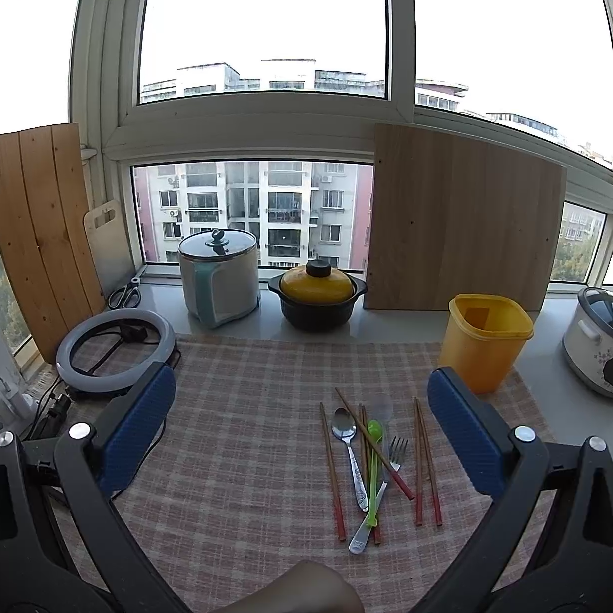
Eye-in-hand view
Q: Looking at the white kettle near [219, 259], how wide is it (millimeters)? No need to be exact. Digits only.
A: 157
Q: Estimate, in the real 3D scene, the distance from the metal spoon near [344, 427] to the wooden chopstick near [424, 436]. I need it in millimeters. No need to be exact. Digits only.
A: 120
Q: Which is farther out, the white kettle near [219, 259] or the metal spoon near [344, 427]?
A: white kettle
Q: Can you estimate how far the white kettle near [219, 259] is from the yellow bin near [490, 335] (millimeters)? No need to be exact. Digits only.
A: 474
